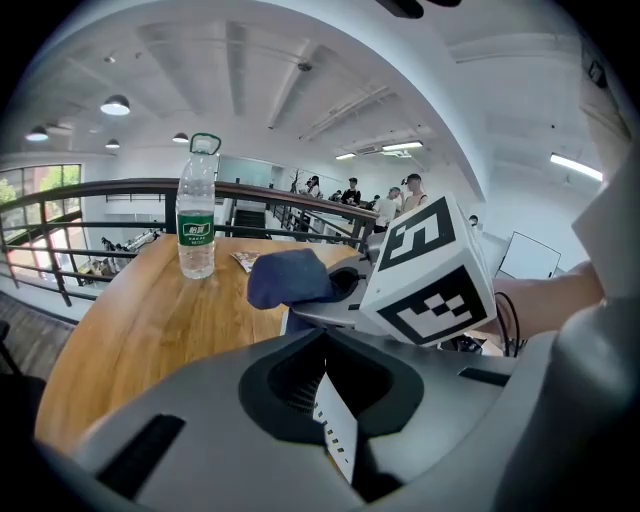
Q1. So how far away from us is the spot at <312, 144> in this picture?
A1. 477 cm

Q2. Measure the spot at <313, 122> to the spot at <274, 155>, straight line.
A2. 175 cm

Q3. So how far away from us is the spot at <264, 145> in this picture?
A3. 429 cm

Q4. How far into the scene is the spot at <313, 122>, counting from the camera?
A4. 371 cm

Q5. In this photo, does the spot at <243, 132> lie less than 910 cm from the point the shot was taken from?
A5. yes

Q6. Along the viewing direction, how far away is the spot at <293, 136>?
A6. 436 cm

